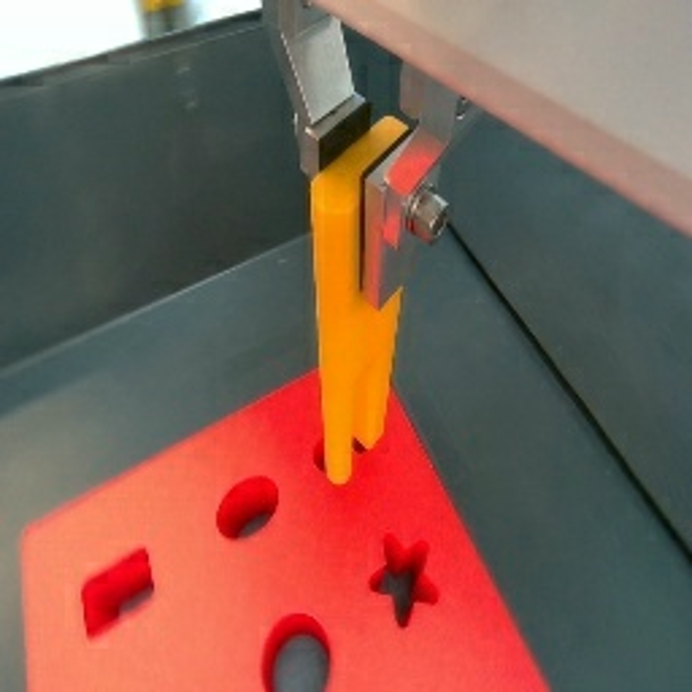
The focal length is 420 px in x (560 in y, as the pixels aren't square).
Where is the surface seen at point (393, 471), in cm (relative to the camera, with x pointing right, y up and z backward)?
(3.4, -5.8, -26.0)

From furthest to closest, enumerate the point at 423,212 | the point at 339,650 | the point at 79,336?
the point at 79,336, the point at 339,650, the point at 423,212

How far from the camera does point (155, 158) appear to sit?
0.33 meters

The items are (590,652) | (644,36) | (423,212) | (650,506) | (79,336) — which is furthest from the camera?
(79,336)

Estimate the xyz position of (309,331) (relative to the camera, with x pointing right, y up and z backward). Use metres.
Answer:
(-0.025, 0.010, -0.369)

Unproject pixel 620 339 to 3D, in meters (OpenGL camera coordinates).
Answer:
(0.214, 0.004, -0.317)

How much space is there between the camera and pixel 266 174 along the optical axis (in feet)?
1.24

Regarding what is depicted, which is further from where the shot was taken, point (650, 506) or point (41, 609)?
point (650, 506)

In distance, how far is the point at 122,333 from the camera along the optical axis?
363 millimetres

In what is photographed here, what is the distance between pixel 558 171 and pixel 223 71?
0.28m

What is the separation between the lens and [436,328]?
37.3 centimetres

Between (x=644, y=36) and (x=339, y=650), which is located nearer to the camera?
(x=644, y=36)

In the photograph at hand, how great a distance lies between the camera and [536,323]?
1.188ft

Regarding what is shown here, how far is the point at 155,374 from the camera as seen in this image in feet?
1.13

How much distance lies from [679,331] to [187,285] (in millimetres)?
391

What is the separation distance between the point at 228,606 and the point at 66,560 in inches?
3.71

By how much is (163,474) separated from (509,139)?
35.4 cm

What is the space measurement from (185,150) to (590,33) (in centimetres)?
33.1

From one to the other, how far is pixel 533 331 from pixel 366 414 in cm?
21.5

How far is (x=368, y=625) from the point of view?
0.22m

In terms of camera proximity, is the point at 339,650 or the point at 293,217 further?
the point at 293,217

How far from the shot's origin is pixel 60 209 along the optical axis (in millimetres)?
313

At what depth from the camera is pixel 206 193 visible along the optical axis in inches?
14.21
